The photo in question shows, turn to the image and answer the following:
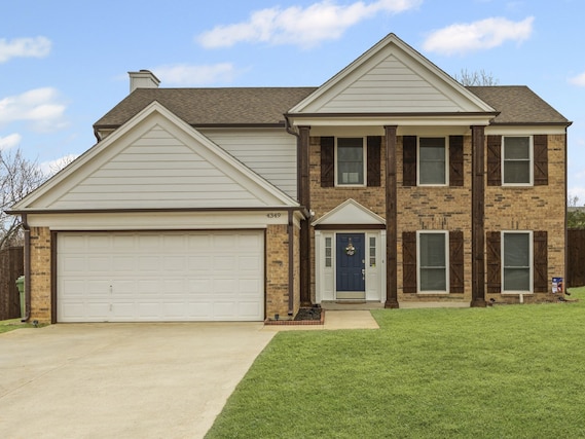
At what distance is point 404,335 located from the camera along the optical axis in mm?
12018

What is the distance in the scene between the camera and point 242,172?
15.6 metres

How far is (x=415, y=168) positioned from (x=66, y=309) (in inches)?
419

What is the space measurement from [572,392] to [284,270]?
29.0ft

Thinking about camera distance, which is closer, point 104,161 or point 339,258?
point 104,161

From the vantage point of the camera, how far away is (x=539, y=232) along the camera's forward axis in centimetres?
1938

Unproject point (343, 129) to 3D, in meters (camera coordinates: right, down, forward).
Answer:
(1.51, -2.66, 18.88)

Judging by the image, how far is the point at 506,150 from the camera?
19.6 meters

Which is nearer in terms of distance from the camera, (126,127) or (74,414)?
(74,414)

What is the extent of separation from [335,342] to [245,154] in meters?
9.54

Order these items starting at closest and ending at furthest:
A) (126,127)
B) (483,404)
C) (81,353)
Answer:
(483,404), (81,353), (126,127)

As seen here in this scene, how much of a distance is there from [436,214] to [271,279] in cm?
631

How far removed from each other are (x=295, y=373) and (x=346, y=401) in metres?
1.55

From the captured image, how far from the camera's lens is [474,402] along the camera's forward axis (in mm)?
7276

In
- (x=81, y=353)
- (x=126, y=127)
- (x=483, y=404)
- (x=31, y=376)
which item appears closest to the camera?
(x=483, y=404)

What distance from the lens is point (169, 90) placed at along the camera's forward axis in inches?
901

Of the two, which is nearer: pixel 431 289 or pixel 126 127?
pixel 126 127

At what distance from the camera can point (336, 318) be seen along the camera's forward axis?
15936 millimetres

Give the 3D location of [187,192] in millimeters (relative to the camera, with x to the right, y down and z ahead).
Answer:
(-2572, -656, 15831)

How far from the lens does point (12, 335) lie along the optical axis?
14249mm

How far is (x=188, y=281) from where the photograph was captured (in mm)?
15886

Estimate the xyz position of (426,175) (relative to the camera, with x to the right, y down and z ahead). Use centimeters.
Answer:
(407, -135, 1951)

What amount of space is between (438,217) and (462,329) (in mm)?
6962
